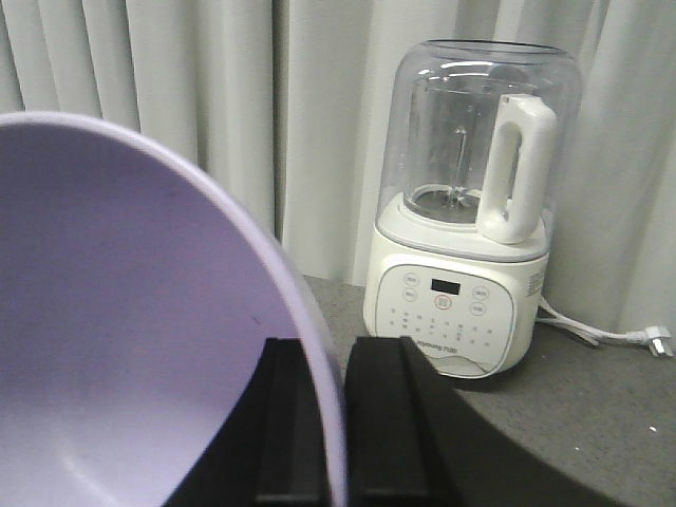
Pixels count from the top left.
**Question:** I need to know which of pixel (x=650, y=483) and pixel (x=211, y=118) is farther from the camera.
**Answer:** Pixel (x=211, y=118) sits farther back.

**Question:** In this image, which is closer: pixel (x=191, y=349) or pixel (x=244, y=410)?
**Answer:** Pixel (x=244, y=410) is the nearer one.

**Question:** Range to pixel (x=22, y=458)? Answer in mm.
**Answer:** The depth is 154 millimetres.

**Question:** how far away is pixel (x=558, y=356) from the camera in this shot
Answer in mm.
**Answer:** 665 millimetres.

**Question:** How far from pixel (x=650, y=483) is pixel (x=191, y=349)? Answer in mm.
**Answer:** roughly 518 millimetres

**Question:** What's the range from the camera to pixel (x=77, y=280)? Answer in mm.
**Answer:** It's about 153 millimetres away.

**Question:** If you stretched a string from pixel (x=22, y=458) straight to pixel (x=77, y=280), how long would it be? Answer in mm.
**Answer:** Close to 55 millimetres.

